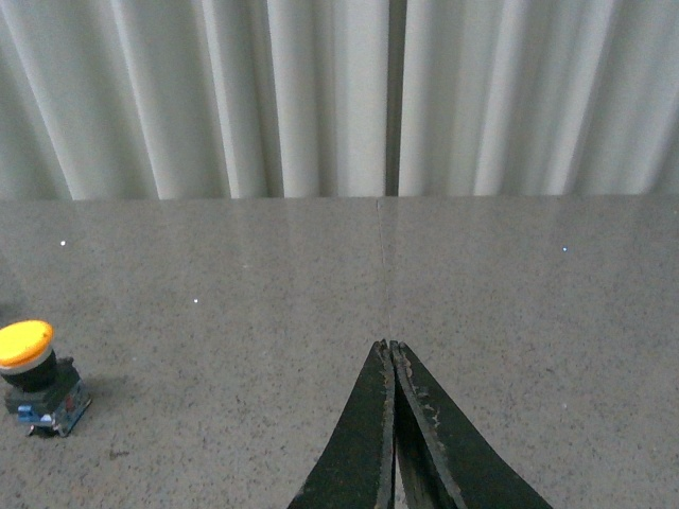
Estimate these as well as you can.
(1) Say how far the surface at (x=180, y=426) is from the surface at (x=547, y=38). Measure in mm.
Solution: 617 mm.
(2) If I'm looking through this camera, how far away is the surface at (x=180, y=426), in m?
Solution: 0.289 m.
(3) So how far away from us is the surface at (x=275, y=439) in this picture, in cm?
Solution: 27.9 cm.
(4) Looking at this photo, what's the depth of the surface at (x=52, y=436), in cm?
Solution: 28.3 cm.
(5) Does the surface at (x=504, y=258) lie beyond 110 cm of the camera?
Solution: No.
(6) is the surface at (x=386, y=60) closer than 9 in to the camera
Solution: No.
